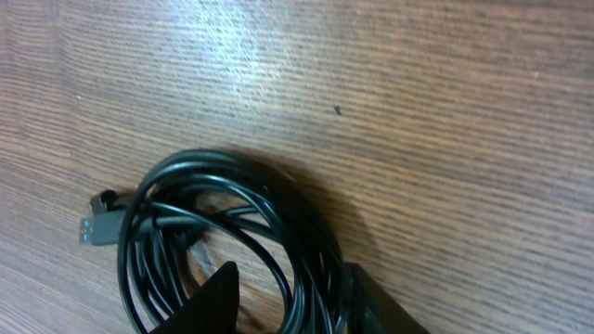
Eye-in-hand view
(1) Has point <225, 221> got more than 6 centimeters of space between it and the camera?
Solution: yes
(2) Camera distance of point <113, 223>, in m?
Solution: approximately 0.135 meters
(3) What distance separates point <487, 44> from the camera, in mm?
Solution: approximately 84 millimeters
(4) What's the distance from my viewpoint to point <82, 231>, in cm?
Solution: approximately 14.7 centimeters
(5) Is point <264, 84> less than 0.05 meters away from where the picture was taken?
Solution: no
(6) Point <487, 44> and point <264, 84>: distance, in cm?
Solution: approximately 7.0 centimeters
